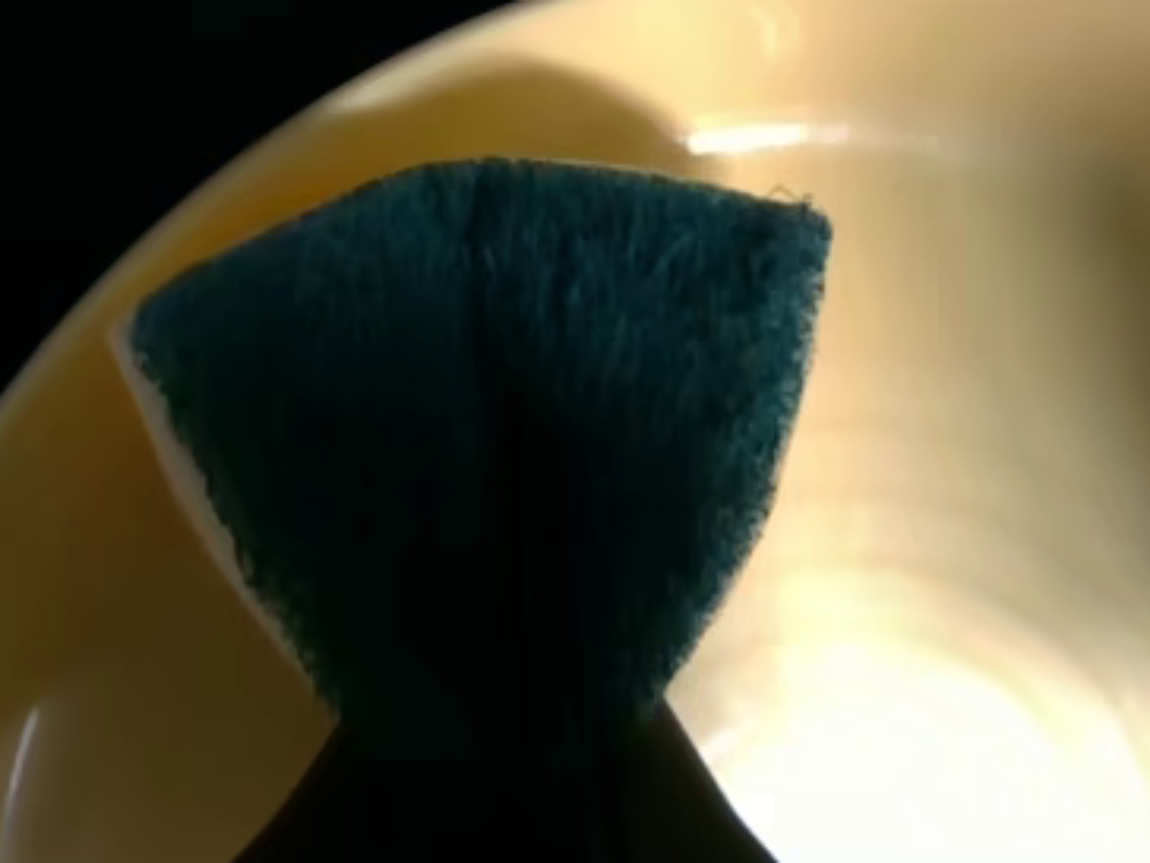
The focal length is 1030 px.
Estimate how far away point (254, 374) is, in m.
0.078
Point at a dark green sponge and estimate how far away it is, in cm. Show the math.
Pixel: (478, 371)
Opposite edges: (391, 758), (503, 161)
Span in pixels = sqrt((503 - 391)^2 + (758 - 161)^2) = 607 px
Physical span ≈ 4.5 cm
Distance = focal length * physical span / span in pixels = 1030 * 4.5 / 607 = 7.6 cm
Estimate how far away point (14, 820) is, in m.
0.092
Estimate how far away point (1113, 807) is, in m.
0.107
